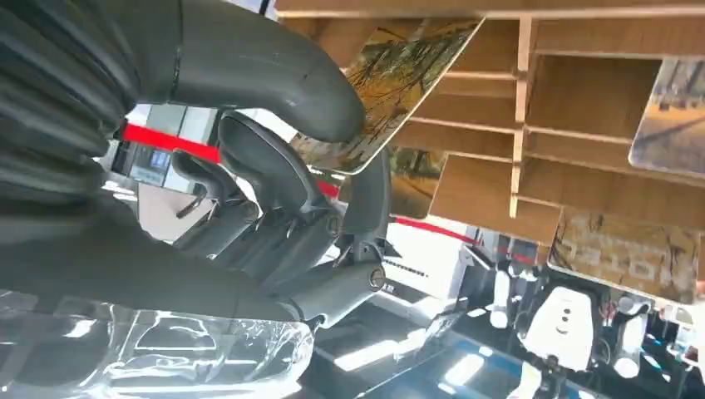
**Question:** distance camera the box seen at (582, 100)
**Answer:** 14.2 cm

**Question:** Under 100 cm from the camera, the point at (508, 311)? Answer yes or no.
**Answer:** No

**Question:** Range to the point at (687, 190)?
**Answer:** 15.5 cm

**Question:** Any idea how far the point at (571, 211) is from the box seen at (582, 100)?
**Answer:** 5.6 cm

